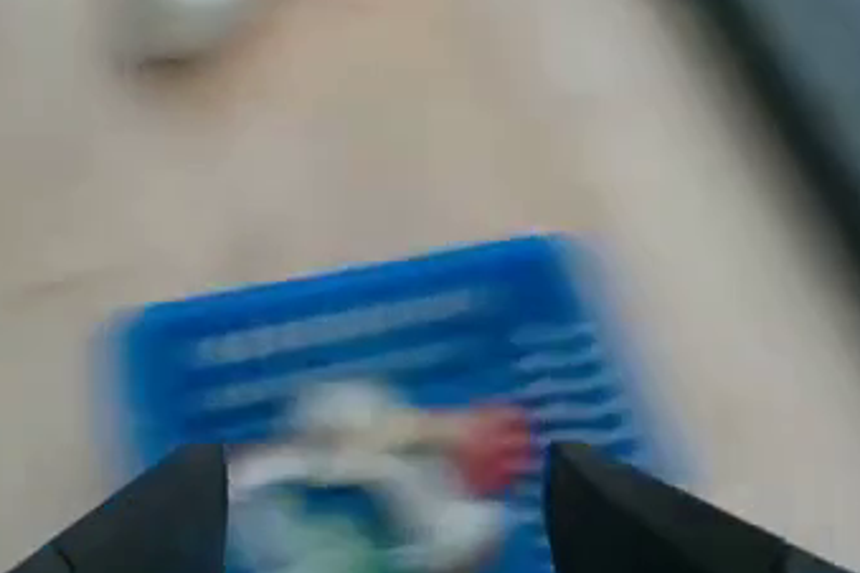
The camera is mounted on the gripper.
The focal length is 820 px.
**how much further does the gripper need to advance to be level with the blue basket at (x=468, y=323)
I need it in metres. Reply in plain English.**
The axial distance from the jaws to the blue basket is 0.104 m.

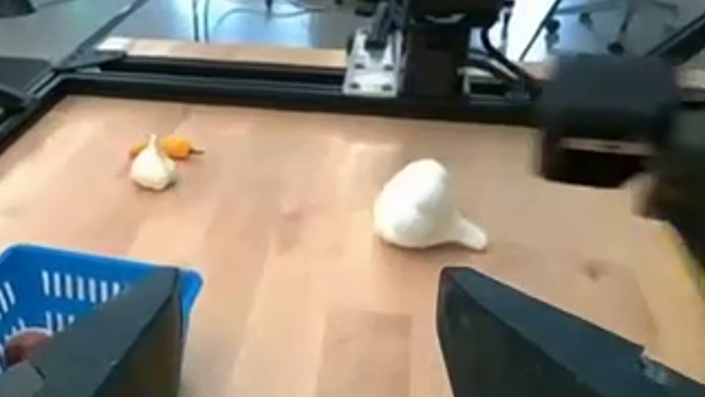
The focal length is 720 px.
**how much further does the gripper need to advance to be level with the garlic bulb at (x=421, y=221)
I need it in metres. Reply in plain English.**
The axial distance from the jaws to the garlic bulb at (x=421, y=221) is 0.328 m.

